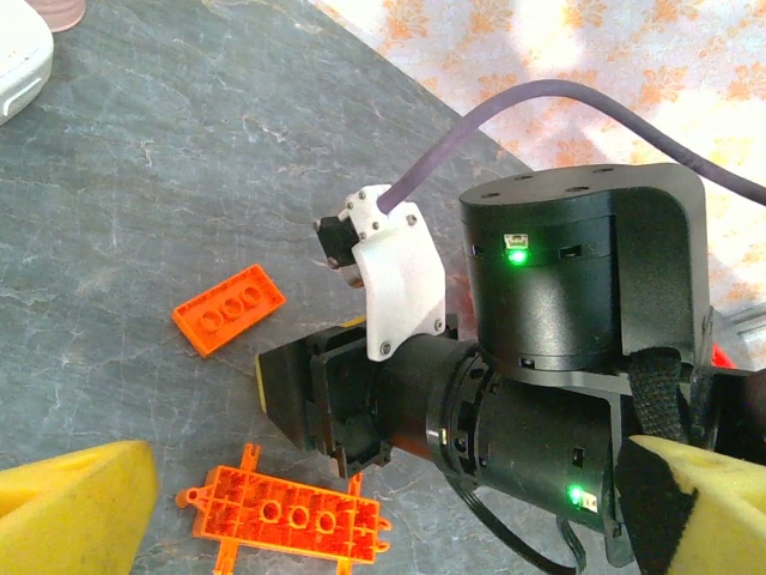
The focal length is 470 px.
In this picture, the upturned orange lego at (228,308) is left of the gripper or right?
left

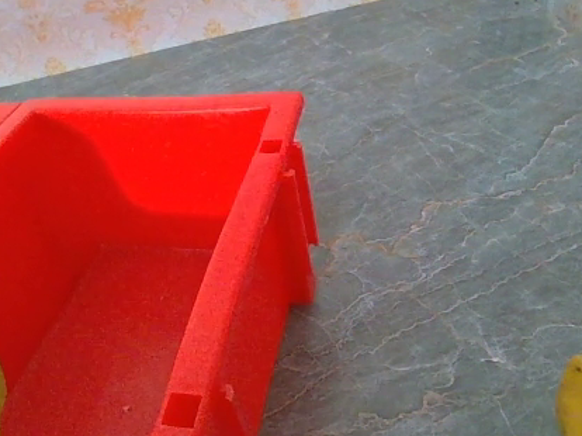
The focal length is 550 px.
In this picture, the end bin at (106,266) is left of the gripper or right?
left

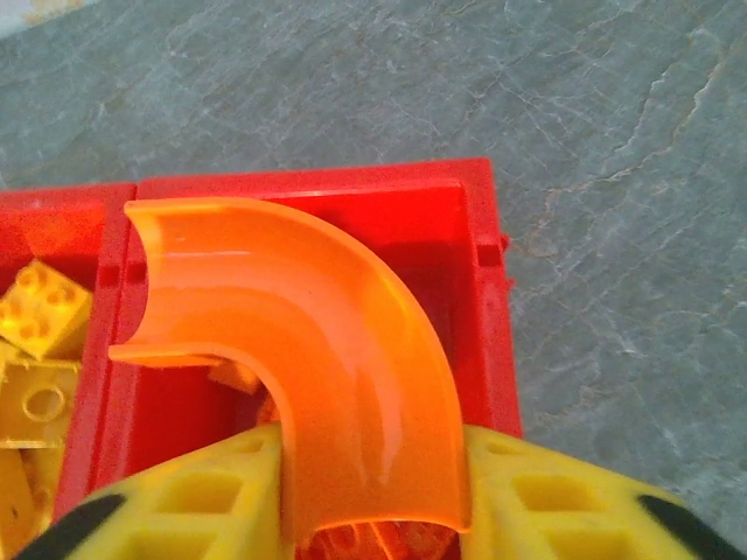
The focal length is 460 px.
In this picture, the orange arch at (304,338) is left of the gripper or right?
left

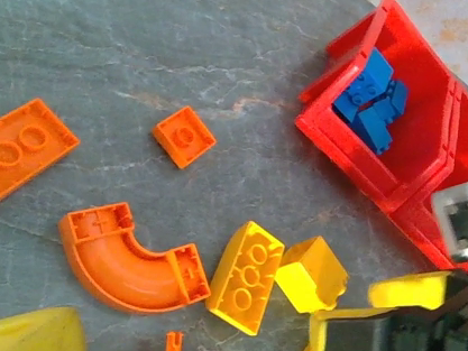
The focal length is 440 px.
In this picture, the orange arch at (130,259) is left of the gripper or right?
left

